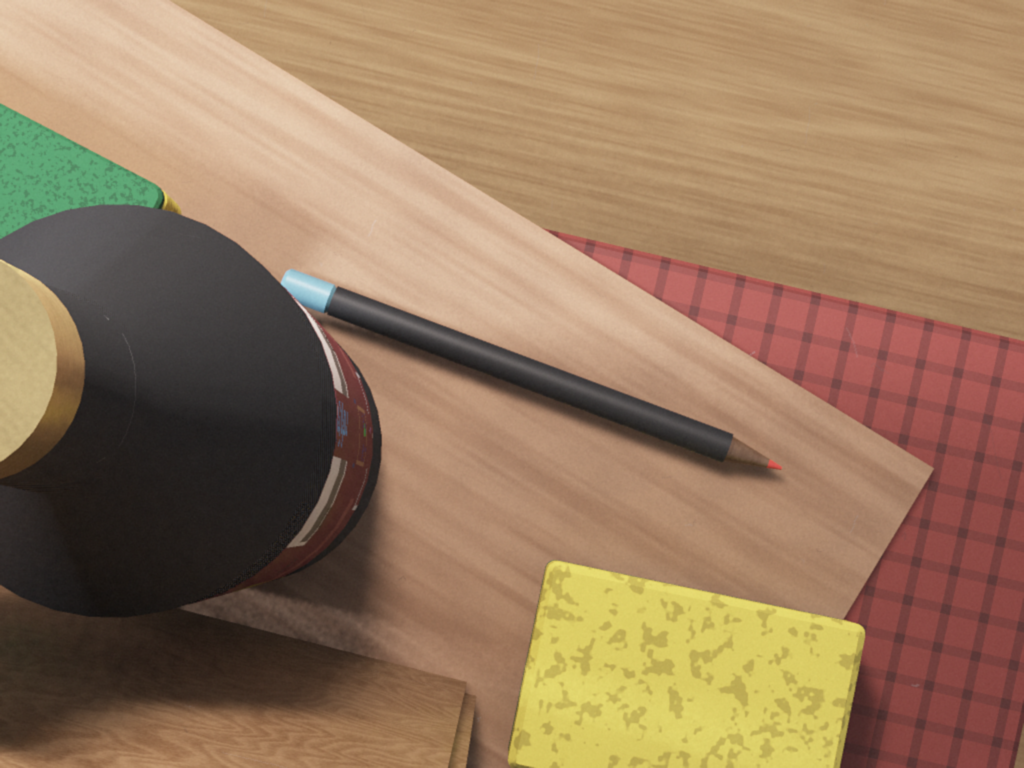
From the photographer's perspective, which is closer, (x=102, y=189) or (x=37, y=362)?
(x=37, y=362)

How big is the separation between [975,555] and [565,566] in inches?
4.60

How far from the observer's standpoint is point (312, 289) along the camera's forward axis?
21.64 inches

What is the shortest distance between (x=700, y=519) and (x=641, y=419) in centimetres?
3.3

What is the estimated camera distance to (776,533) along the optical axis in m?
0.55

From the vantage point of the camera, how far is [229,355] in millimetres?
343

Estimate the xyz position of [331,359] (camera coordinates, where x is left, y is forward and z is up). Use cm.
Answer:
(3.7, 41.9, 0.5)

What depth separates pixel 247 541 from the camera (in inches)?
14.24

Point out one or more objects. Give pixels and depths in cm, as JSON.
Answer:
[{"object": "pen", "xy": [521, 371], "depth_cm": 54.9}]

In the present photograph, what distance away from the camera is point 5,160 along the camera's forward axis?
526mm

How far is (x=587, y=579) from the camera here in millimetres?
527

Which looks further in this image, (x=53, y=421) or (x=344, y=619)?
(x=344, y=619)

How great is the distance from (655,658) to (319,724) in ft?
0.54

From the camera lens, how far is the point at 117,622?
1.551ft

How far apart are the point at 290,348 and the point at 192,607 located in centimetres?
20.6

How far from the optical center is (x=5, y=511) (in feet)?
1.08

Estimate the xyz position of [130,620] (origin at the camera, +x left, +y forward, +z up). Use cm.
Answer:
(9.2, 48.5, -5.7)

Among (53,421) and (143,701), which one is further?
(143,701)
